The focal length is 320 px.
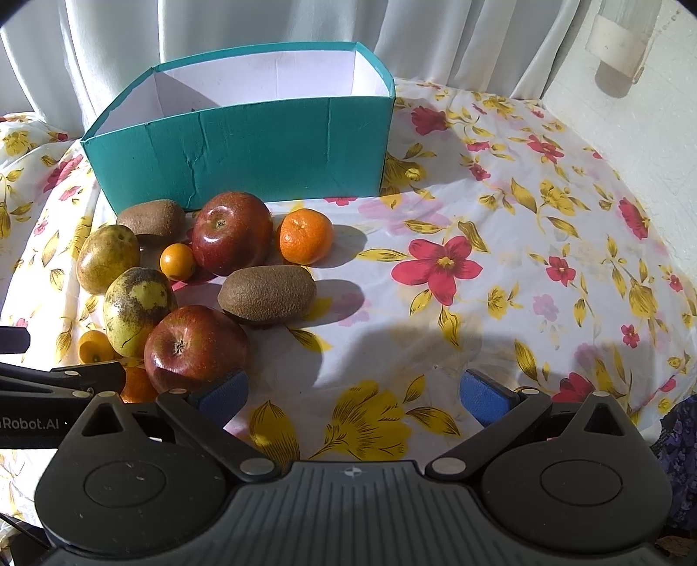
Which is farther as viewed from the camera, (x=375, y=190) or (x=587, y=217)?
(x=587, y=217)

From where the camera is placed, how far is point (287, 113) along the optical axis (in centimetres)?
22.0

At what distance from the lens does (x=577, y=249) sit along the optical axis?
0.308m

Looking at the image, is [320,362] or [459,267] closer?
[320,362]

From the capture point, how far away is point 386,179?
0.331 metres

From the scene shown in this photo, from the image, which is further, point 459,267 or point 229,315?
point 459,267

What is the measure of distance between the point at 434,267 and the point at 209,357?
19.3cm

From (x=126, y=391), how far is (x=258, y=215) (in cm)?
15.7

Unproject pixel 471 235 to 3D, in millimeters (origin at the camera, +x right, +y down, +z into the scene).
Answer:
(115, -57, 298)

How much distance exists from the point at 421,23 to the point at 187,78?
37.3cm

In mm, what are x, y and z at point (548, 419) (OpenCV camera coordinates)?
(56, 36, 76)

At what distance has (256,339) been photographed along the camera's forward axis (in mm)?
227

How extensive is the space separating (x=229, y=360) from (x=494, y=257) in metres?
0.245

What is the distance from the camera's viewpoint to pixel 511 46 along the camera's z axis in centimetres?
42.6

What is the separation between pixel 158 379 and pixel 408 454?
162 millimetres

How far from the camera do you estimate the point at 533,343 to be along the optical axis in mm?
242

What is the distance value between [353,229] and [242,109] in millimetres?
143

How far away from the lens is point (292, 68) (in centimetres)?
34.9

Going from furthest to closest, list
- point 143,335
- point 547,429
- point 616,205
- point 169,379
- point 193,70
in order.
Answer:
1. point 616,205
2. point 193,70
3. point 143,335
4. point 169,379
5. point 547,429

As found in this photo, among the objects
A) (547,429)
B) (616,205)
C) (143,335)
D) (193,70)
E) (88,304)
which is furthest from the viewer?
(616,205)

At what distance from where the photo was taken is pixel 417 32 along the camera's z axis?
0.403 m

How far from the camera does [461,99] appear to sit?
1.561 feet

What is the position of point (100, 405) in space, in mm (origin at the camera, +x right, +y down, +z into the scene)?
(-70, 31, 66)
